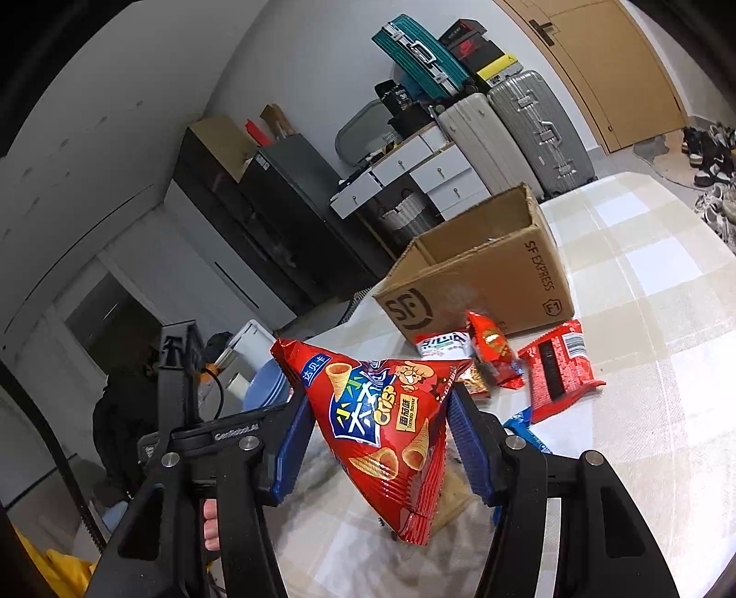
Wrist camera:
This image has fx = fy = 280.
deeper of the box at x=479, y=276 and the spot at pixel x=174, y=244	spot at pixel x=174, y=244
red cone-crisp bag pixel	x=382, y=428
